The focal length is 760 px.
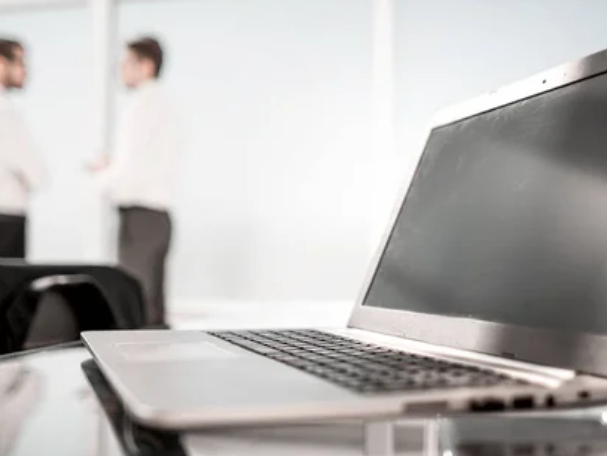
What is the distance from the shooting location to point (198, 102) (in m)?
3.56

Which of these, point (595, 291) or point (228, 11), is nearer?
point (595, 291)

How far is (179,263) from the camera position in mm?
3610

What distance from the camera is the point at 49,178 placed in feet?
9.78

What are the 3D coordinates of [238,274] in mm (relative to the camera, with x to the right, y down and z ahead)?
(-306, 221, 3579)

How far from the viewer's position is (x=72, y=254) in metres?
3.70

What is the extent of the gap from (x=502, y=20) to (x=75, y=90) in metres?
2.03

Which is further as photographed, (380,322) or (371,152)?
(371,152)

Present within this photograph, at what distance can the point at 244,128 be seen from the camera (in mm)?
3537

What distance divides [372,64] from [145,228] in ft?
4.15

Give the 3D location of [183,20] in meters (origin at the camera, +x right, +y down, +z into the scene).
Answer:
(-0.57, -0.99, 3.59)

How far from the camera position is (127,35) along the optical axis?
3.65 metres

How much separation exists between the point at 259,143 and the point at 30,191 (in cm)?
107

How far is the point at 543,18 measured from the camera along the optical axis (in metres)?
3.29

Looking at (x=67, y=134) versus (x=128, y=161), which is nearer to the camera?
(x=128, y=161)

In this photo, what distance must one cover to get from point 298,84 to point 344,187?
51 centimetres

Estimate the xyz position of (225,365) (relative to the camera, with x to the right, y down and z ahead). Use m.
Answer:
(-0.05, 0.08, 0.45)

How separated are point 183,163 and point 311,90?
68 cm

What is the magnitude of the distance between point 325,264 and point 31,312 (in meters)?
2.42

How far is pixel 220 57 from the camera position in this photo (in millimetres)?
3537

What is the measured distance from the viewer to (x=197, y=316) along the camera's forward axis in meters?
3.44

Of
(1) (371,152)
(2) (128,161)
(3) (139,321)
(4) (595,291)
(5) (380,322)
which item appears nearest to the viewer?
(4) (595,291)

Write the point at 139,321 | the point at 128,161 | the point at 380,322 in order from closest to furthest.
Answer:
the point at 380,322 < the point at 139,321 < the point at 128,161
